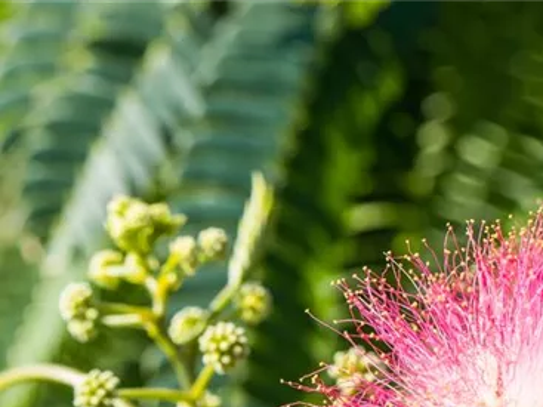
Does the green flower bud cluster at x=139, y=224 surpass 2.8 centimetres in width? no
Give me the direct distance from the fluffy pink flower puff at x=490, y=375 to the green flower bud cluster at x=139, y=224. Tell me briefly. It comes to 6.9 centimetres.
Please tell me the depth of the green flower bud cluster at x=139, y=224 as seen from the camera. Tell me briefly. About 36.0 centimetres from the camera.
